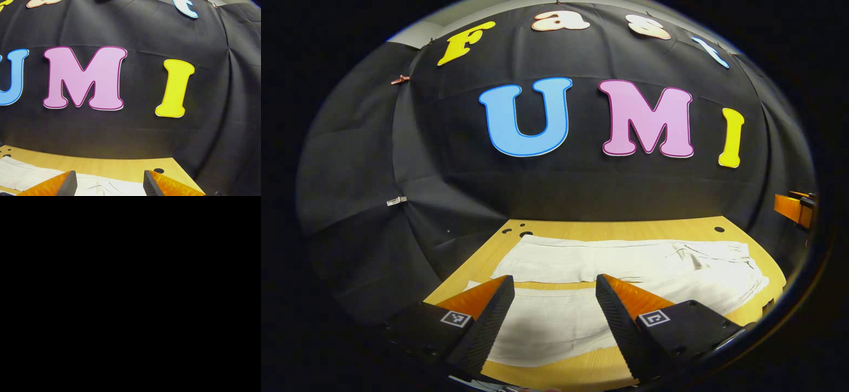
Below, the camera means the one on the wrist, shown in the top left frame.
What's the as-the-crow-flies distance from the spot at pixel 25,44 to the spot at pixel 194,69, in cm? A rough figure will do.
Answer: Approx. 82 cm
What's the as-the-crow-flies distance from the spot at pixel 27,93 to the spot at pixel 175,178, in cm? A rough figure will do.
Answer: Approx. 83 cm
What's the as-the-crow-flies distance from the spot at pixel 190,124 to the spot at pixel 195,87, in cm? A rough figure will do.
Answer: Approx. 23 cm
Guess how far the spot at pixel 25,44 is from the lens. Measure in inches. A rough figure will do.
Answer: Approx. 17 in
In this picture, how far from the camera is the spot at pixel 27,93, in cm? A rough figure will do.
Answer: Approx. 47 cm
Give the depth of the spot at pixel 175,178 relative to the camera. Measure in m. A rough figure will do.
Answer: Approx. 0.52 m
